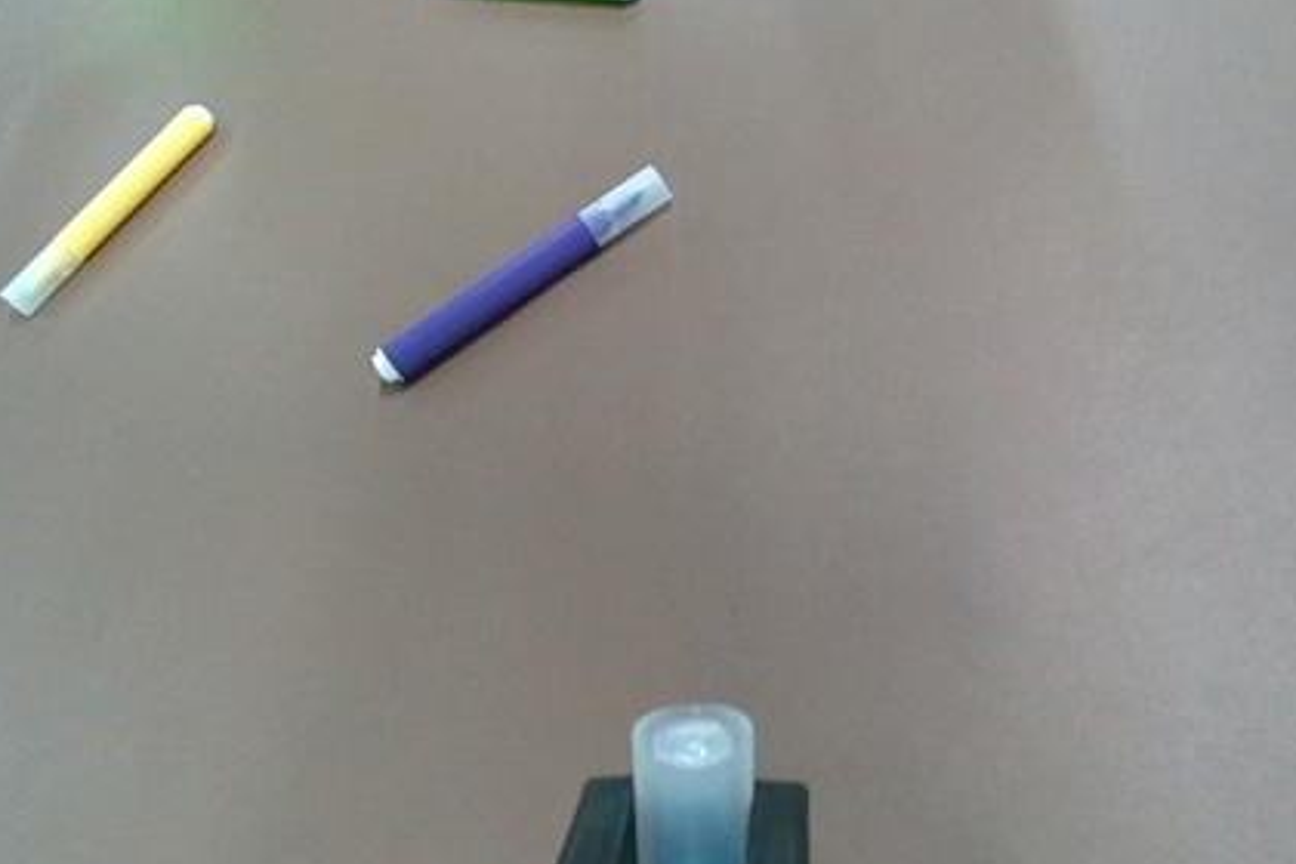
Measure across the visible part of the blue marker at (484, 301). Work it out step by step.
Actual size ≈ 13.0 cm
Opposite edges: (381, 373), (661, 181)
Apparent size = √((661 - 381)² + (373 - 181)²) = 340 px
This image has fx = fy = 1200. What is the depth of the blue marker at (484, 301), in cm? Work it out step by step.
Distance = focal length × actual size / apparent size = 1200 × 13.0 / 340 = 45.9 cm
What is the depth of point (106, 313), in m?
0.539
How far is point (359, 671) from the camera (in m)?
0.388
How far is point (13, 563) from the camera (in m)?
0.463
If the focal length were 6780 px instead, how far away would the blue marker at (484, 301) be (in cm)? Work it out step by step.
Distance = focal length × actual size / apparent size = 6780 × 13.0 / 340 = 259.2 cm
